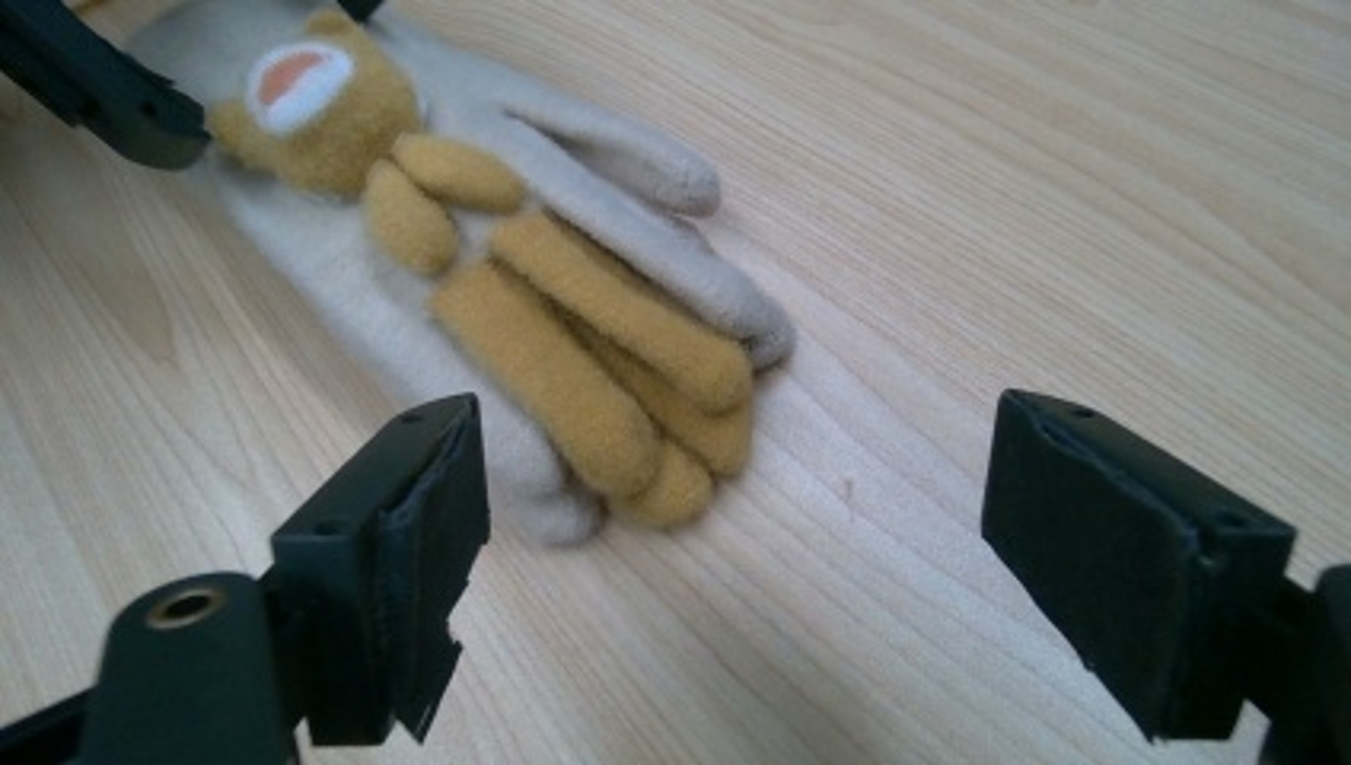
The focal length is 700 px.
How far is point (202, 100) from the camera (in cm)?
17.7
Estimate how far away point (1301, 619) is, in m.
0.06
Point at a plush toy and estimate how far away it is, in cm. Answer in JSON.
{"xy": [616, 326], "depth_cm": 15.0}
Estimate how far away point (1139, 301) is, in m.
0.18
